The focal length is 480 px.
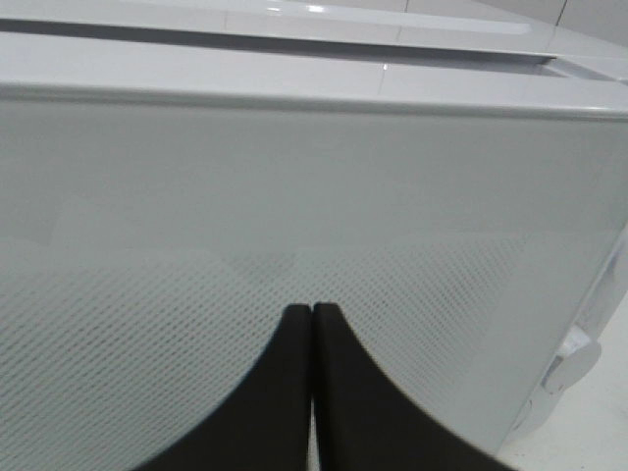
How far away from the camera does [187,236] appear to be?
12.5 cm

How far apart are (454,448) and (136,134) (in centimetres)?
8.8

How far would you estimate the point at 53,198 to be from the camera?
111 mm

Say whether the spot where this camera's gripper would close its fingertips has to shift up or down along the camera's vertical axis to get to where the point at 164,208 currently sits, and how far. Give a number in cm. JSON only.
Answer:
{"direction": "up", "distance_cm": 3.3}

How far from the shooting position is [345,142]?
125mm

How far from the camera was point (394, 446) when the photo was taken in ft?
0.206

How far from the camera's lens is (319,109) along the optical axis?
11.8cm

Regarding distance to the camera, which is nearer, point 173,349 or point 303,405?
point 303,405

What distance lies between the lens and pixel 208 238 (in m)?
0.127

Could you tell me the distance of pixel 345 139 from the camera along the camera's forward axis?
125 mm

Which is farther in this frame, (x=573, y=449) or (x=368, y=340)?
(x=573, y=449)

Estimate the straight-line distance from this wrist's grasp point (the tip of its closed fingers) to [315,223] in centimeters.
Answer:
3.2

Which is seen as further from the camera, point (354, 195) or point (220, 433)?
point (354, 195)

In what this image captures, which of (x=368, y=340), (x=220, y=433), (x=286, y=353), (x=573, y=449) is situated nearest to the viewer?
(x=220, y=433)

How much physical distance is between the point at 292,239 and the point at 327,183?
1.9 cm

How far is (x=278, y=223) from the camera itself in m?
0.131

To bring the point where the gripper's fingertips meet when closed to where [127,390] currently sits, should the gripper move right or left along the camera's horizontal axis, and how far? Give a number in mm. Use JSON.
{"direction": "left", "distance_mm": 53}

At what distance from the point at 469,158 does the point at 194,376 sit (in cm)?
10.3

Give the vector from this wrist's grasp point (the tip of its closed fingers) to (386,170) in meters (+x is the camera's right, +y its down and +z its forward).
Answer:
(0.020, -0.044, 0.012)

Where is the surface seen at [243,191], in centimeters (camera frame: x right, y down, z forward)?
(-1.7, -0.6, 12.3)

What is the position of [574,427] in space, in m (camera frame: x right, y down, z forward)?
(0.193, 0.157, 0.359)

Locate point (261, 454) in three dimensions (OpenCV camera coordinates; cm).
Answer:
(-0.6, 3.0, 6.1)

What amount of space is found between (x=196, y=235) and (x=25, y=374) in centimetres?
5.9

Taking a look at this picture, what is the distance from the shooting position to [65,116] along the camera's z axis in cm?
10.3

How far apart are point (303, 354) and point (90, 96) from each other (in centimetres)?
6.9

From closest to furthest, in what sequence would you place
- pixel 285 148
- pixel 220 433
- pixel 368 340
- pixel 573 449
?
pixel 220 433
pixel 285 148
pixel 368 340
pixel 573 449
